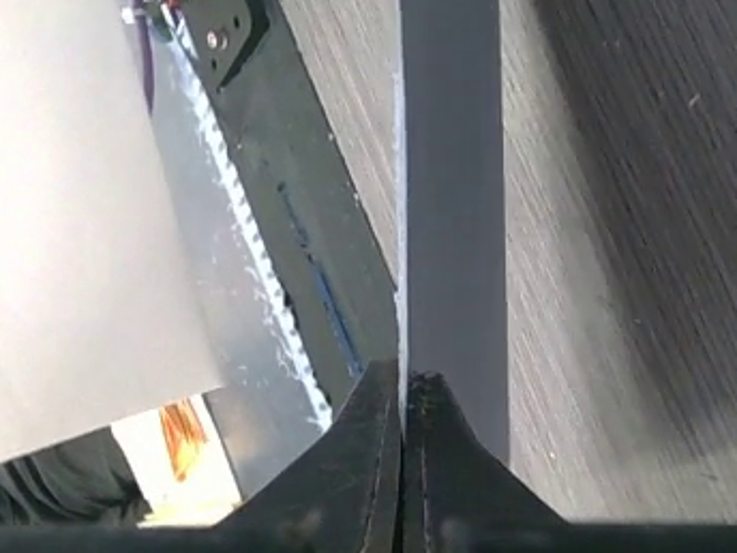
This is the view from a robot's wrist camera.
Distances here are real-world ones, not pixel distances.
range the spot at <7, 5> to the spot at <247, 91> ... 25 centimeters
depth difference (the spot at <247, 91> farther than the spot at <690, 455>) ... 18 centimeters
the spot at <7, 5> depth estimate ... 17 centimeters
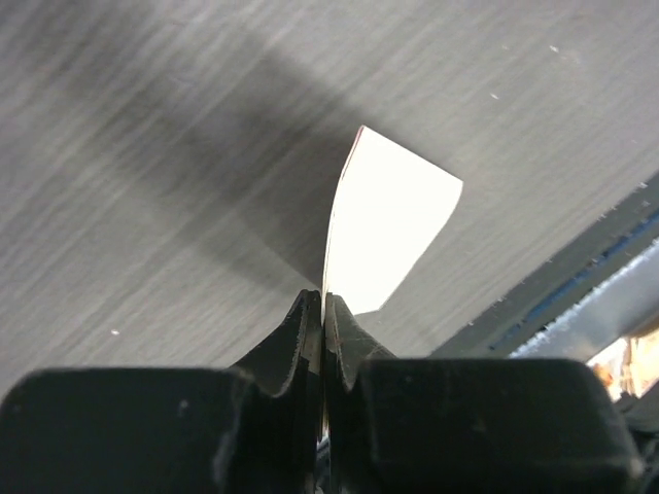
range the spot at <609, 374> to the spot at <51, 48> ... 70 centimeters
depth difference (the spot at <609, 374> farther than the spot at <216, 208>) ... 41 centimeters
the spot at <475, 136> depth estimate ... 20 centimeters
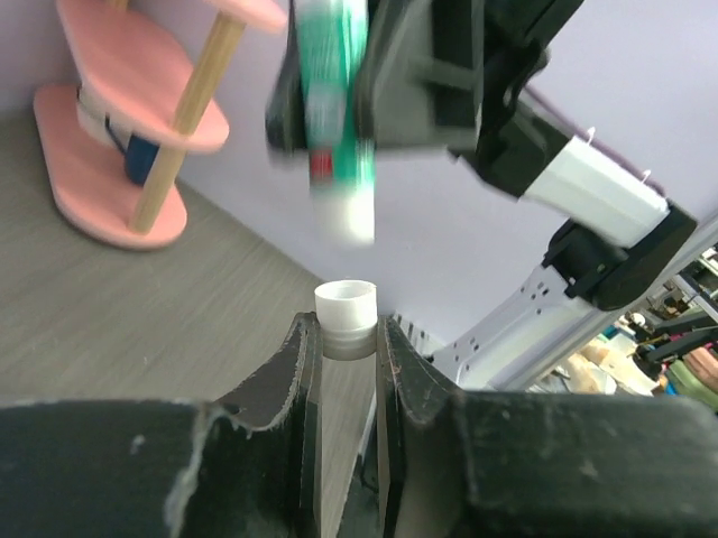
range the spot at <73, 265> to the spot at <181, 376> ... 20 centimeters
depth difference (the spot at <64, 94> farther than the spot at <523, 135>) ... 46 centimeters
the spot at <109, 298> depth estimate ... 54 centimeters
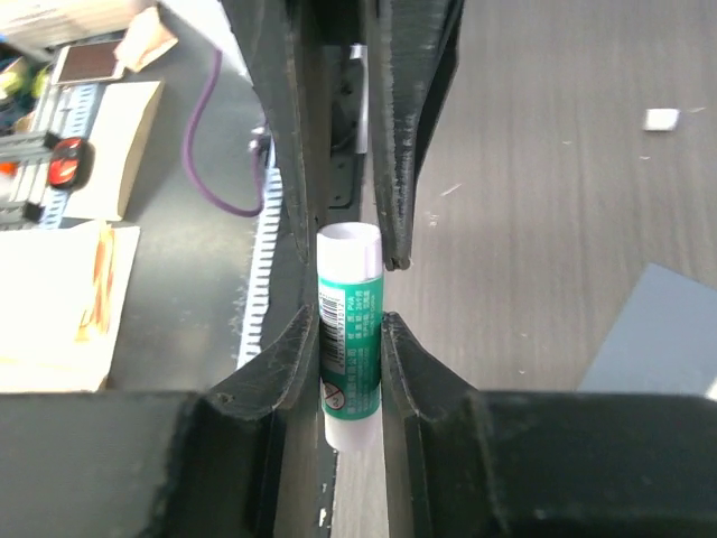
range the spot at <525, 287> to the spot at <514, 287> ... 1 centimeter
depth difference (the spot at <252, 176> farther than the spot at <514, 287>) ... 13 centimeters
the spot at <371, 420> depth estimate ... 14 centimeters
